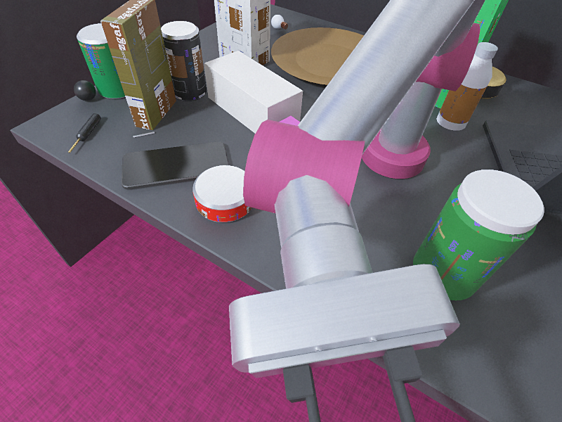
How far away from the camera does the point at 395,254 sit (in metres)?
0.471

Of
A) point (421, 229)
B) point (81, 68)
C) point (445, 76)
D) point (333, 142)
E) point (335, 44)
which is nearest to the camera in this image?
point (333, 142)

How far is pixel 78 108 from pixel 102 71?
0.085m

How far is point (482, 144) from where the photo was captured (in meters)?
0.629

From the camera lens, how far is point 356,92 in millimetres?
288

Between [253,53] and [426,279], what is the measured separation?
0.640 meters

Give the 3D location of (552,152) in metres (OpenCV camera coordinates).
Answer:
(0.460, -0.098, 0.603)

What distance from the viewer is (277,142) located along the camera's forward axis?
0.929ft

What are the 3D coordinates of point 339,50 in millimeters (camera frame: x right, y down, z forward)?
(136, -371, 825)

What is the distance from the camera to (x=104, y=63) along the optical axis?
0.615 metres

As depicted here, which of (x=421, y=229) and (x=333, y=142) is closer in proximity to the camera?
(x=333, y=142)

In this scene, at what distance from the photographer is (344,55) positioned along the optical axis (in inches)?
31.91

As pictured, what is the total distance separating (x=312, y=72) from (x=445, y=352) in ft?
1.946

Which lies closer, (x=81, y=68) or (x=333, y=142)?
(x=333, y=142)

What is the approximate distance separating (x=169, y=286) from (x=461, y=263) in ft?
3.185

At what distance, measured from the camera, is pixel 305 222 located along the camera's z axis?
25.5cm

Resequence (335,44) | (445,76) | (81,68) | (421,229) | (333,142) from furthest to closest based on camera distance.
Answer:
(81,68), (335,44), (421,229), (445,76), (333,142)

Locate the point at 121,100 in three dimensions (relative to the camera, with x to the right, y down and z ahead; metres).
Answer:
(-0.300, -0.209, 0.671)

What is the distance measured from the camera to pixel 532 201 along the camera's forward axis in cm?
33.9

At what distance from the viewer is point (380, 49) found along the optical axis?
29.2cm

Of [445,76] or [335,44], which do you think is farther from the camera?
[335,44]

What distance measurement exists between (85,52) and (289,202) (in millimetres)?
544

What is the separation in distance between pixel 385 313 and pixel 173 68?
0.574 meters
